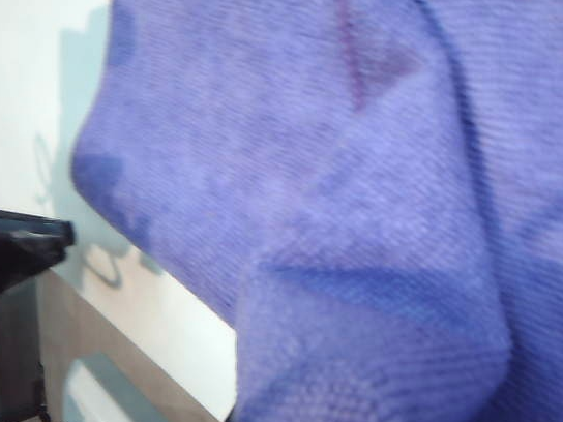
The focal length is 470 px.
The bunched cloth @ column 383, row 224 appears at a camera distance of 0.111 meters.
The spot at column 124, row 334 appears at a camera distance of 0.295 meters.
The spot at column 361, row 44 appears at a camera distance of 0.132 meters.
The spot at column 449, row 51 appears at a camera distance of 0.117 meters.
